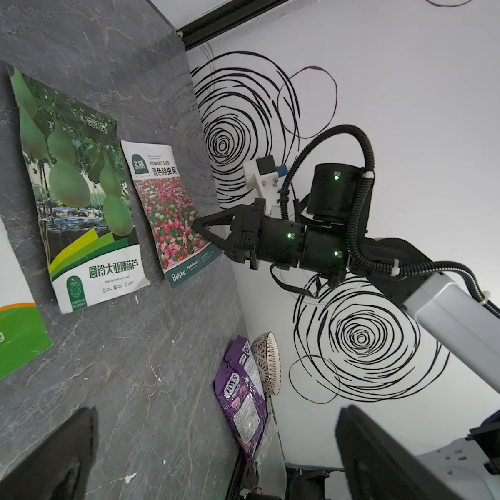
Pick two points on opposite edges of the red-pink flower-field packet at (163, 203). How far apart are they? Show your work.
Real size ~ 18.5 cm
Edges: (133, 142), (197, 272)
Size in the image = sqrt((197 - 133)**2 + (272 - 142)**2) = 145 px
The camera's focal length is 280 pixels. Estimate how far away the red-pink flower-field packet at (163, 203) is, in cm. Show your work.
Distance = focal length * real size / size in the image = 280 * 18.5 / 145 = 35.7 cm
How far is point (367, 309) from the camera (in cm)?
60.2
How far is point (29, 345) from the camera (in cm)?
18.5
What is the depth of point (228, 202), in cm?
65.3
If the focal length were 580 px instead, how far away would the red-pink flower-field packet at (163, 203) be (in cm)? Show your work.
Distance = focal length * real size / size in the image = 580 * 18.5 / 145 = 74.0 cm
